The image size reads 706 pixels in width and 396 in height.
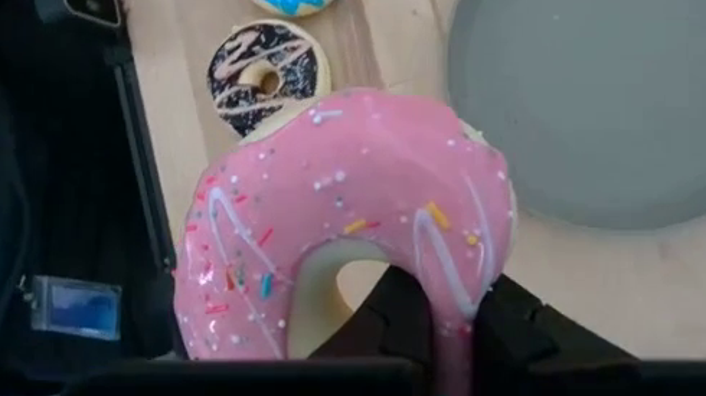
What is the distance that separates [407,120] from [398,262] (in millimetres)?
26

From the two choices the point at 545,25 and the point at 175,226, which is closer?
the point at 545,25

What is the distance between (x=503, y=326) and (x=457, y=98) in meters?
0.23

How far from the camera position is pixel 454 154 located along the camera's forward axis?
81mm

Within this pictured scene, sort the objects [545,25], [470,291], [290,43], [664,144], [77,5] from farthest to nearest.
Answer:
[77,5] → [290,43] → [545,25] → [664,144] → [470,291]

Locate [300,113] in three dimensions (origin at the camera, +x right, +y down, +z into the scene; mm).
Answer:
(-10, -16, 91)

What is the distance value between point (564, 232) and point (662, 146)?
0.07 m

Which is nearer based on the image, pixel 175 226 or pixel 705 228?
pixel 705 228

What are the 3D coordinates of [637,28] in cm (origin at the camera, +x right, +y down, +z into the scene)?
(16.5, -9.8, 25.3)

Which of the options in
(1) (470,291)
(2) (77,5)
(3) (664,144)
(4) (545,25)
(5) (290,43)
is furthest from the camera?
(2) (77,5)

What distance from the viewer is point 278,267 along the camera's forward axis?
9.0 cm

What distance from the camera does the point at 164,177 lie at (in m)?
0.36

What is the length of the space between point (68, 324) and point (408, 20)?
57.3 centimetres

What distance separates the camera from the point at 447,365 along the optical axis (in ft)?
0.26

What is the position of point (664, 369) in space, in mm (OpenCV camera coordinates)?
(23, 13, 33)

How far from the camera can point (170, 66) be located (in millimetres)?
356

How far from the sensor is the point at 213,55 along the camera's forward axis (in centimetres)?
31.2

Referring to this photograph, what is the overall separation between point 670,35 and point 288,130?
26.2 cm

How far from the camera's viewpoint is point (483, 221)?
0.08 metres

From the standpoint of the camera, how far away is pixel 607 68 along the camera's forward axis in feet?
0.85

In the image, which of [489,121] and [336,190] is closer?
[336,190]

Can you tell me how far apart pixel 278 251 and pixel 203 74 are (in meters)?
0.29

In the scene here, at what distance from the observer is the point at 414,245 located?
0.268 ft
